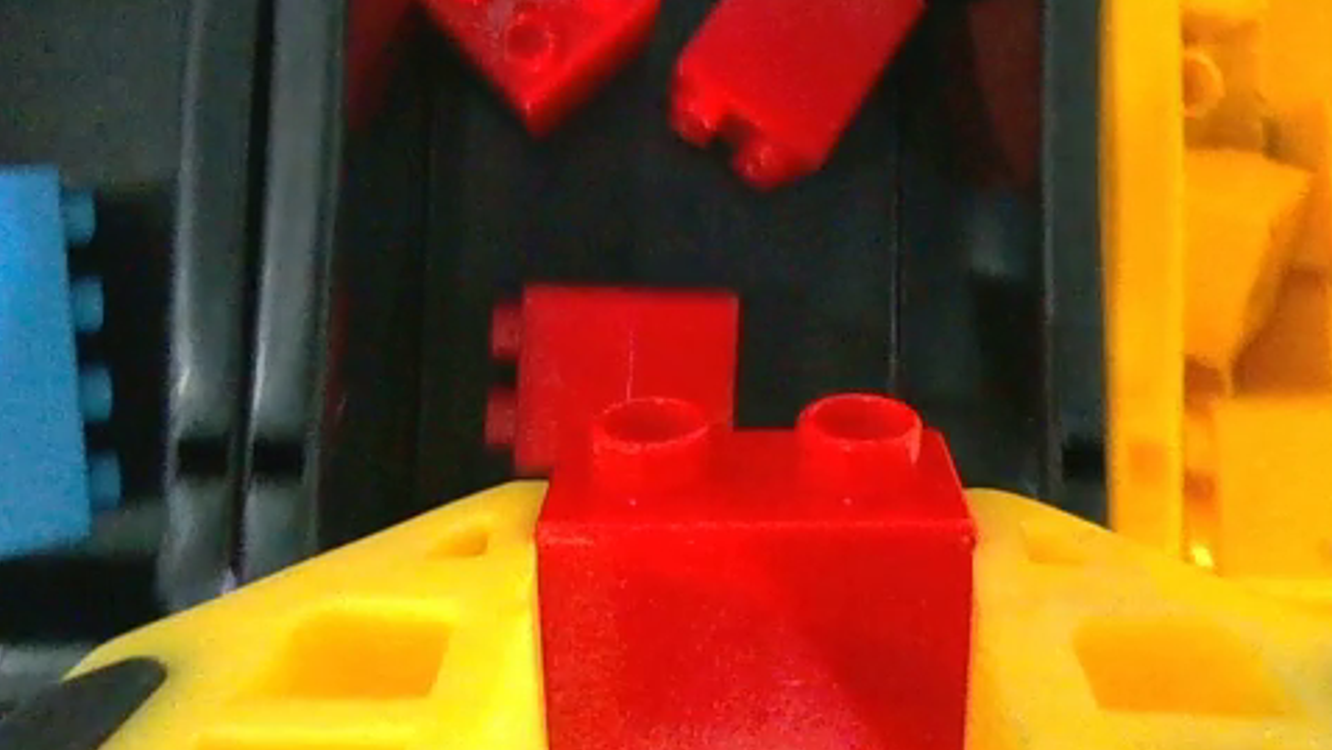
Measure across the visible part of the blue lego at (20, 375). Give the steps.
True span: about 6.5 cm
Edge pixels: (1, 167), (36, 550)
Span in pixels = sqrt((36 - 1)^2 + (550 - 167)^2) = 385 px
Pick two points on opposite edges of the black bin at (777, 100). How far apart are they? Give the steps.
True span: about 11.7 cm
Edge pixels: (275, 72), (1093, 119)
Span in pixels = sqrt((1093 - 275)^2 + (119 - 72)^2) = 819 px
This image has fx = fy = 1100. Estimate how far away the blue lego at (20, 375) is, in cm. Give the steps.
Distance = focal length * true span / span in pixels = 1100 * 6.5 / 385 = 18.6 cm
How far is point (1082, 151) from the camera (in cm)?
16.2
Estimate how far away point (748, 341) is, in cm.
22.8
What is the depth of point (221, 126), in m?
0.146
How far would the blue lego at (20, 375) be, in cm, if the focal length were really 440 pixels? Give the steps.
Distance = focal length * true span / span in pixels = 440 * 6.5 / 385 = 7.4 cm
